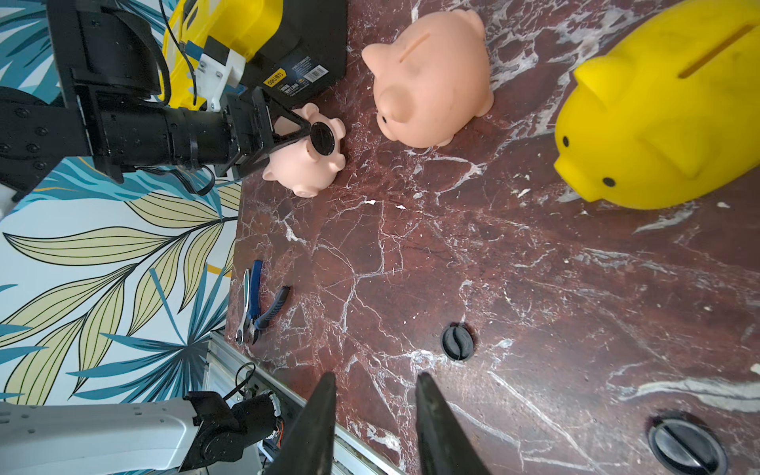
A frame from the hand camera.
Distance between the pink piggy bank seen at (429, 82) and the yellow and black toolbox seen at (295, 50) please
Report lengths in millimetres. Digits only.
250
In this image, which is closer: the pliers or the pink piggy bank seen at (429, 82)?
pink piggy bank
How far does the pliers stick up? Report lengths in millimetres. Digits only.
22
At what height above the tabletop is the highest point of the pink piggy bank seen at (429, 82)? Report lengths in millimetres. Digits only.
107
